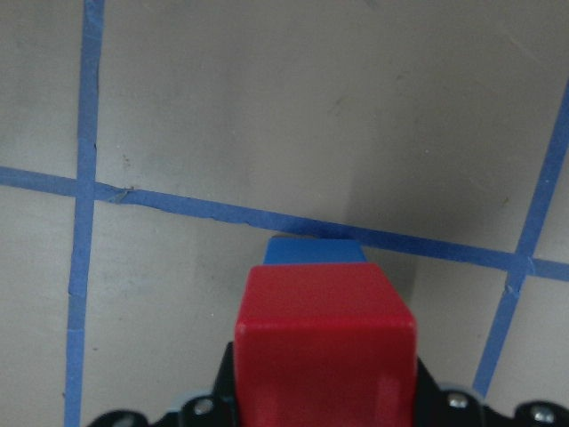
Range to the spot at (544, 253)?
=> Roughly 22.1 centimetres
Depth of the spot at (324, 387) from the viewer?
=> Roughly 12.2 centimetres
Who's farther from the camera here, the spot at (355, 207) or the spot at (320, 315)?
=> The spot at (355, 207)
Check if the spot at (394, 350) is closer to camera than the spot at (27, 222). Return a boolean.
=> True
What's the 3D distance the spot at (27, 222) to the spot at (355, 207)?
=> Roughly 17.8 centimetres
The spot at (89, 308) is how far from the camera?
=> Roughly 23.5 centimetres
